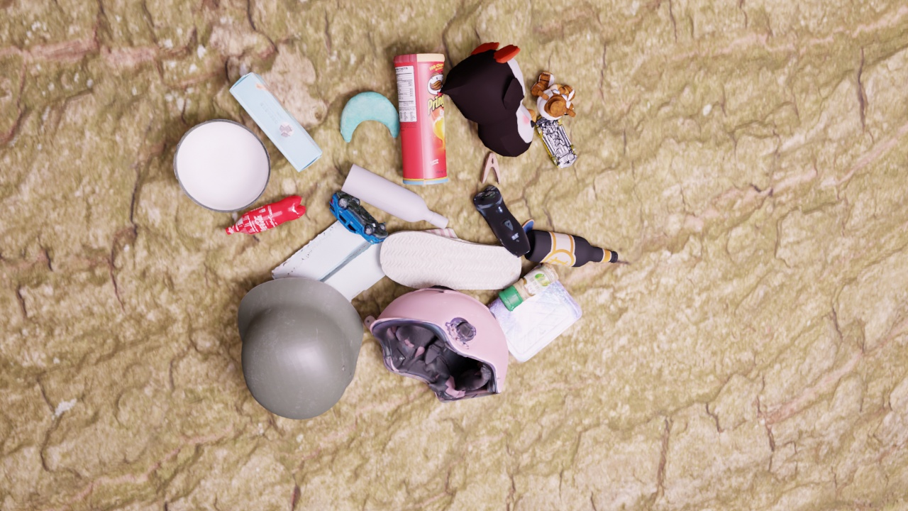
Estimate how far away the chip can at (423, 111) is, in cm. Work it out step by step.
Opposite edges: (419, 53), (421, 185)
True span across the view ≈ 22.6 cm
Apparent span = √((421 − 419)² + (185 − 53)²) = 132 px
Focal length ≈ 650 px
Depth = focal length × true span ÷ apparent span = 650 × 22.6 ÷ 132 = 111.3 cm
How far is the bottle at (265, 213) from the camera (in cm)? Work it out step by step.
Opposite edges: (225, 232), (301, 204)
True span across the view ≈ 14.2 cm
Apparent span = √((301 − 225)² + (232 − 204)²) = 81 px
Depth = focal length × true span ÷ apparent span = 650 × 14.2 ÷ 81 = 114.0 cm
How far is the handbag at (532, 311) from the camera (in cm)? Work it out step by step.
Opposite edges: (507, 347), (575, 300)
True span across the view ≈ 15.6 cm
Apparent span = √((575 − 507)² + (347 − 300)²) = 83 px
Depth = focal length × true span ÷ apparent span = 650 × 15.6 ÷ 83 = 122.2 cm
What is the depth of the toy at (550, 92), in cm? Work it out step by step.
Opposite edges: (548, 71), (548, 119)
True span across the view ≈ 8.3 cm
Apparent span = 119 − 71 = 48 px
Depth = focal length × true span ÷ apparent span = 650 × 8.3 ÷ 48 = 112.4 cm
